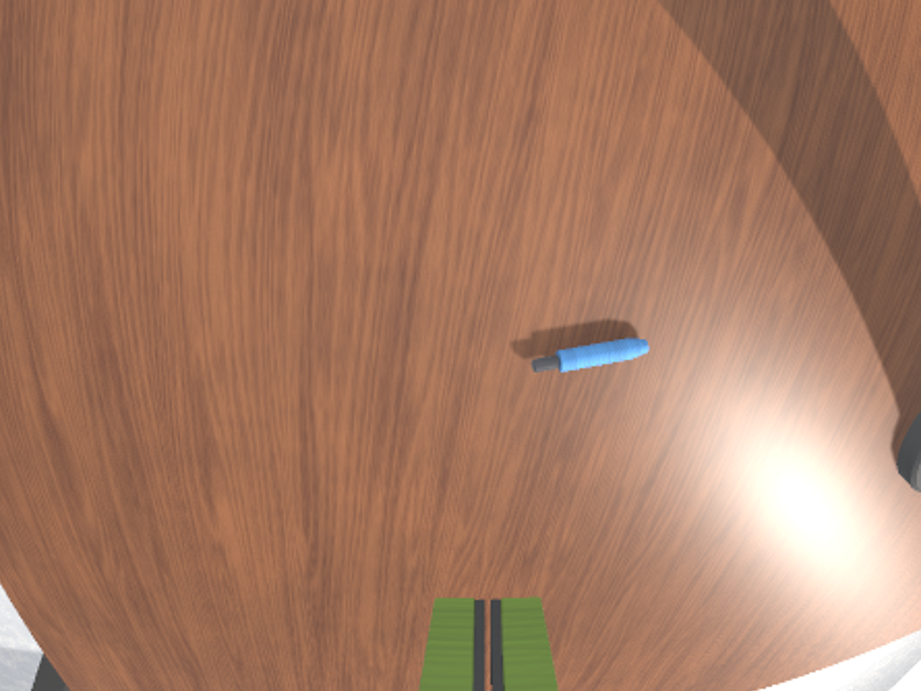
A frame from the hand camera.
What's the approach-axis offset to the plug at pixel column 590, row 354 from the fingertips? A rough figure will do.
About 12 centimetres.
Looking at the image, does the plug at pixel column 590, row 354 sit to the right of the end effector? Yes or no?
yes
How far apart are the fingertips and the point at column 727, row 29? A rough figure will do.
That's about 21 centimetres.
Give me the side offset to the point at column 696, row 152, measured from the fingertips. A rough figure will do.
About 8 centimetres right, I think.
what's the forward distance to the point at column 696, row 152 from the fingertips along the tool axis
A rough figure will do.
The point at column 696, row 152: 12 centimetres.
